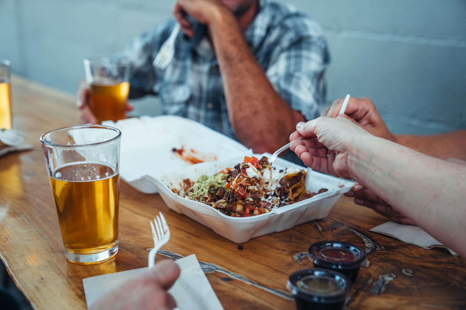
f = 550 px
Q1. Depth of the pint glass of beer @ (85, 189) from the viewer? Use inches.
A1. 23.5

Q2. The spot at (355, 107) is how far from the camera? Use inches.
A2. 31.1

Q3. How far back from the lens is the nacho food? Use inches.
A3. 27.0

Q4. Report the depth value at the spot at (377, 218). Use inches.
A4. 29.4

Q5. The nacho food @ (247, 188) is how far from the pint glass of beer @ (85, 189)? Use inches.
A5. 7.8

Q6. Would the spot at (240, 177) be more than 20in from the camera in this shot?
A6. yes

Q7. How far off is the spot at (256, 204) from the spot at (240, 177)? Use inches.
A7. 1.6

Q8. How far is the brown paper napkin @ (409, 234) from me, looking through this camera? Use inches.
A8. 27.3

